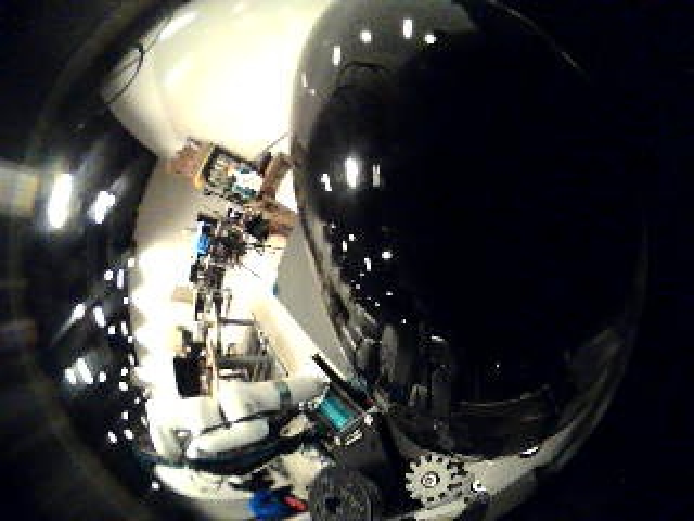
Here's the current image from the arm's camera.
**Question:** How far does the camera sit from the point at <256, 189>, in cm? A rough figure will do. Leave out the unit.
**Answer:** 110

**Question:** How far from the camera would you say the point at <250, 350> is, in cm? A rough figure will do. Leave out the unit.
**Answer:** 219

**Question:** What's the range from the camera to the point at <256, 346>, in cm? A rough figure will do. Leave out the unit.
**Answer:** 208

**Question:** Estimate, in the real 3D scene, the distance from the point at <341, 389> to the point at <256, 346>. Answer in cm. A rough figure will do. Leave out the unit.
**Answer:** 229

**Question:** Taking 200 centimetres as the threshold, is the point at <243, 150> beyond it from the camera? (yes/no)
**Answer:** no

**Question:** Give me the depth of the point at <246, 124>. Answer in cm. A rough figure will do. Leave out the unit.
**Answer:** 91

